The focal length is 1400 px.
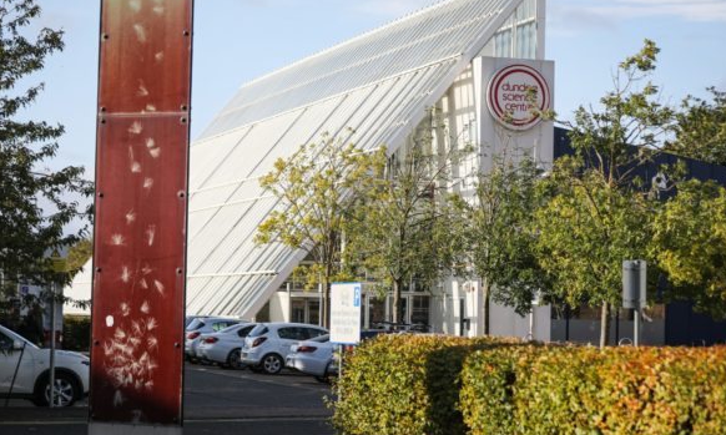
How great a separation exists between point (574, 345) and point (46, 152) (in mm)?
13080

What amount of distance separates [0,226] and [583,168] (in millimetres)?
33020

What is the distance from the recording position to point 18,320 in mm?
22691

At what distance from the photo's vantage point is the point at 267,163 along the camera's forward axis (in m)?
65.7

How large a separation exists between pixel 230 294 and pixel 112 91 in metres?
50.9

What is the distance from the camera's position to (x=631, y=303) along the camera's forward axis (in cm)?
2243

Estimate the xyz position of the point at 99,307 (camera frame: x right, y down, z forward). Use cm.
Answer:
(-137, 47, 728)

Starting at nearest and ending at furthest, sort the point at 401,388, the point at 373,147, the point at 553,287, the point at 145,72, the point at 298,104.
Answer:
1. the point at 145,72
2. the point at 401,388
3. the point at 553,287
4. the point at 373,147
5. the point at 298,104

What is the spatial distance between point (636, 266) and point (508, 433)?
1283 centimetres

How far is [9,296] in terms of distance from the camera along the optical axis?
21.4 metres

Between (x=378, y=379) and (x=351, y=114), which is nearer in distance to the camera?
(x=378, y=379)

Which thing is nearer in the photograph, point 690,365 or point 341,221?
point 690,365

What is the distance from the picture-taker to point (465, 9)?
63.6 m

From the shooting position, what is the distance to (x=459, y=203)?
4251 cm

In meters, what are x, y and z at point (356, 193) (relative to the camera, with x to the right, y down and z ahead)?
(-0.23, -0.81, 47.56)

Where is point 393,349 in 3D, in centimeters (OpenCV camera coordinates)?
(28, 119, 1260)

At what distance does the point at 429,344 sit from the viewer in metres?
12.6

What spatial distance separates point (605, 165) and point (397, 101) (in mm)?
12195

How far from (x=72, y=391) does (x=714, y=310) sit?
81.3 ft

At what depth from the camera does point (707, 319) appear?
59552mm

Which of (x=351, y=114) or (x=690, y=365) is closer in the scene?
(x=690, y=365)

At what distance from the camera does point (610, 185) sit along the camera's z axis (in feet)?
113

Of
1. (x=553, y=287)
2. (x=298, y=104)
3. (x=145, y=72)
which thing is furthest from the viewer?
(x=298, y=104)
